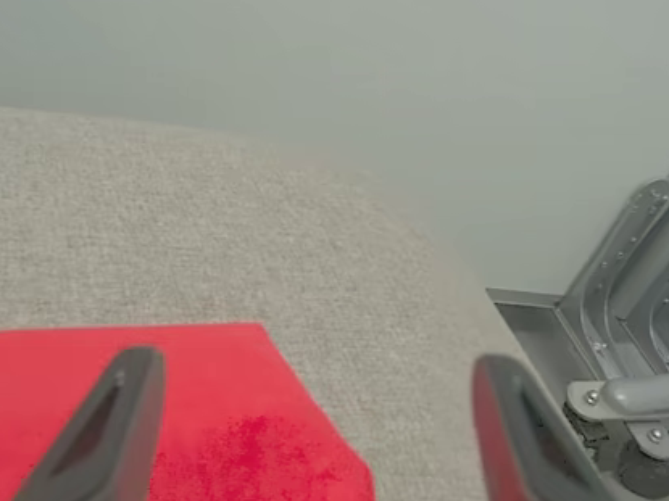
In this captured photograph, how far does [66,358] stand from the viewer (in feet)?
0.65

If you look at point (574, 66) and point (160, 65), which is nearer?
point (160, 65)

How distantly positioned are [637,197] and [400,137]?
273mm

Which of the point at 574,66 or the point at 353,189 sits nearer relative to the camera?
the point at 353,189

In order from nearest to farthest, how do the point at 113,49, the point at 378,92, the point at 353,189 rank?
the point at 353,189, the point at 113,49, the point at 378,92

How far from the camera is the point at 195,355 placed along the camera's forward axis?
21.3 cm

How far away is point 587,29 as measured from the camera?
674 mm

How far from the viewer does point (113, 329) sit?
21.5 centimetres

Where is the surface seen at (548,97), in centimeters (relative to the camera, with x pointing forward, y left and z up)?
(71.2, -18.8, 13.4)

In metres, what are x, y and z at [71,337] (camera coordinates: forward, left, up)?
(0.205, 0.069, -0.022)

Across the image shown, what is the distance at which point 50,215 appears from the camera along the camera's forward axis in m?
0.25

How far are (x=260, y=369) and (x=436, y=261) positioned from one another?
123 mm

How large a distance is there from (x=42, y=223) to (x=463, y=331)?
0.481 feet

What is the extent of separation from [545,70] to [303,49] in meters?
0.21

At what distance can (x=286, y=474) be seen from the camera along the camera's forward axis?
182 millimetres

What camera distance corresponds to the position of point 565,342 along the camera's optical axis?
0.82 metres

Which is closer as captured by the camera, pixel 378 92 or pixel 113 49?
pixel 113 49

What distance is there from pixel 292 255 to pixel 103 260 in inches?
2.63

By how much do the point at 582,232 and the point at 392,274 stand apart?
24.21 inches

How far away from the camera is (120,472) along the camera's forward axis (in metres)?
0.08

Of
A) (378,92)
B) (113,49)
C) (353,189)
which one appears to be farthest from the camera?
(378,92)

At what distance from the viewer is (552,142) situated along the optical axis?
29.63 inches

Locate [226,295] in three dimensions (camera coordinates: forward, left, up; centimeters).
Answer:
(24.6, 3.4, -1.4)
